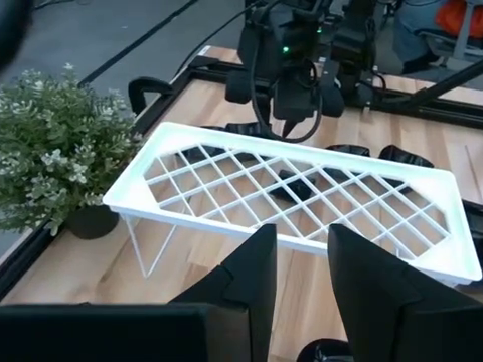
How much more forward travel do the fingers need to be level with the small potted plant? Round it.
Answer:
22 centimeters
